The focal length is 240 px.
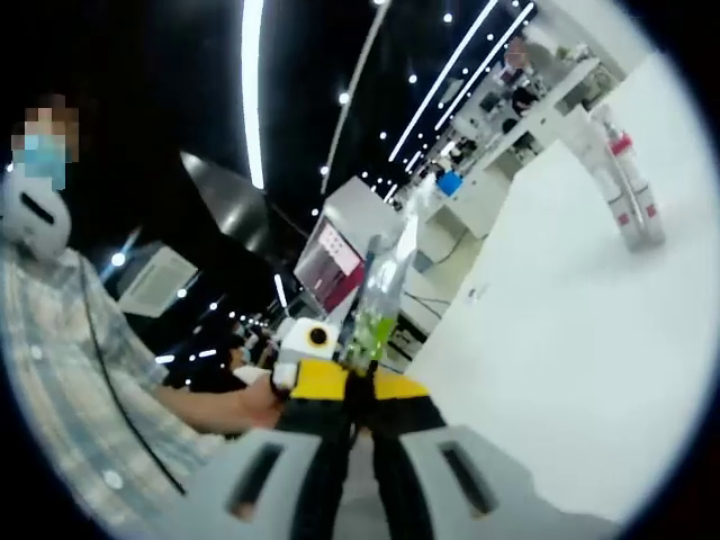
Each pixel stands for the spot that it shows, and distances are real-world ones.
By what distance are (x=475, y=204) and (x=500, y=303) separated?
8.654ft

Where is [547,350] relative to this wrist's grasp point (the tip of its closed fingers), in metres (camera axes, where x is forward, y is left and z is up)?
(0.085, -0.222, -0.047)

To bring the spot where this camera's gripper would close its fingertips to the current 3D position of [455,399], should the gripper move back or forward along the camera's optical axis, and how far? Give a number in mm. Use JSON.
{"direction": "forward", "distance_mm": 168}

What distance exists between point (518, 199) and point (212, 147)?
2.670 m

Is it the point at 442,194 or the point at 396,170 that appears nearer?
the point at 442,194

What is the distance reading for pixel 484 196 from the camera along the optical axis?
2445 millimetres

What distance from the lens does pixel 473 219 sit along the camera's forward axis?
9.183 ft

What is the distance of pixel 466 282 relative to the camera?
600mm

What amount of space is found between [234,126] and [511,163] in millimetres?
3396

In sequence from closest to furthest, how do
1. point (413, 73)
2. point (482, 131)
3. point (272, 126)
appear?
point (272, 126) < point (413, 73) < point (482, 131)

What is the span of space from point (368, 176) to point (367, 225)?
4.267 ft

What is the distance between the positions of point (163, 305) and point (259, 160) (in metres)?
2.186

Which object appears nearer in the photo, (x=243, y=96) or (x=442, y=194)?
(x=243, y=96)

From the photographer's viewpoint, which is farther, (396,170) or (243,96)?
(396,170)

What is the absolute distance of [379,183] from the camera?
5.166 meters

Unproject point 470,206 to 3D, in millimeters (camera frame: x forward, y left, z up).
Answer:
(2687, -1393, 787)

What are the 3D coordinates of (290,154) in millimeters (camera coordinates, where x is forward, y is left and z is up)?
(3152, 1057, 1718)

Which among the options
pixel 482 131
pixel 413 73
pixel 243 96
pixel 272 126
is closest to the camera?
pixel 243 96

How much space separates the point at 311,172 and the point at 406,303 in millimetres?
3097

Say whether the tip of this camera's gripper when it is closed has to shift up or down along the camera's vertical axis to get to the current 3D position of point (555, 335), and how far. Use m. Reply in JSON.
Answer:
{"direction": "down", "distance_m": 0.031}

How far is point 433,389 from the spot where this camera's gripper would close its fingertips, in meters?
0.307

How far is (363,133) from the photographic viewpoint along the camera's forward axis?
4.134m

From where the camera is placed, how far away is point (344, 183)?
16.922ft

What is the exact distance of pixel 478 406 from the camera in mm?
245

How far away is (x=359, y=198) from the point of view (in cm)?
496.5

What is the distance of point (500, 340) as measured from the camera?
316mm

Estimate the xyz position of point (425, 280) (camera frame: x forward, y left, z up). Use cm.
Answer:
(216.4, -61.2, -11.5)
